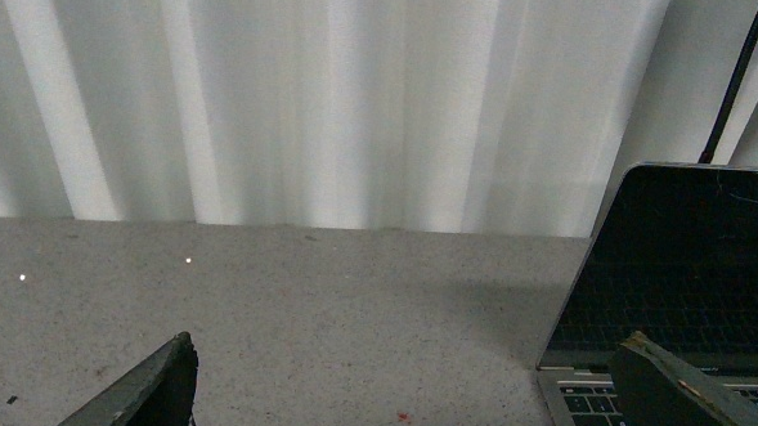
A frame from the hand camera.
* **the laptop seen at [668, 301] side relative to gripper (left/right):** Right
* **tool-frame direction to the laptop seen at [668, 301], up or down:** Down
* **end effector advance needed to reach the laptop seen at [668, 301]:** 9.1 inches
